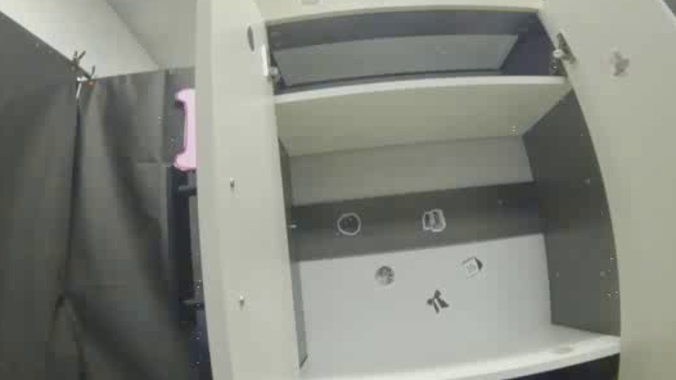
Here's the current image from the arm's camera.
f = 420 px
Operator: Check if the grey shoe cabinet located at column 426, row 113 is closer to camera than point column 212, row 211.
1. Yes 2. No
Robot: 2
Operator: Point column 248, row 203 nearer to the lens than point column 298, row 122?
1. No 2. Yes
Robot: 2
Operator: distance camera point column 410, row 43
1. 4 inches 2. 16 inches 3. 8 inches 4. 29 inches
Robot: 4
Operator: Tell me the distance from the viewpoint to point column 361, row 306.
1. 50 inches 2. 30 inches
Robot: 2
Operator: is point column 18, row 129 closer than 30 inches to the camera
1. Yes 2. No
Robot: 2
